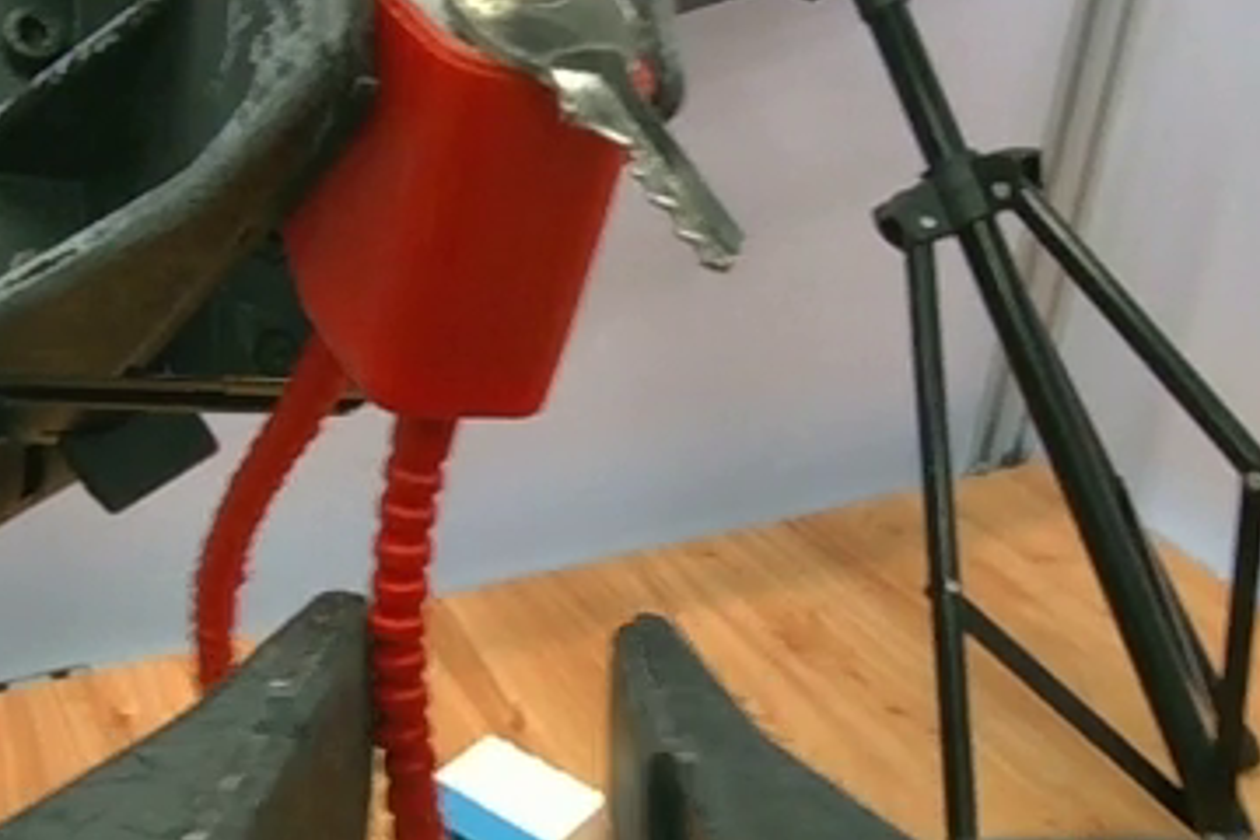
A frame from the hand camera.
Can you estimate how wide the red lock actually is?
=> about 2.2 centimetres
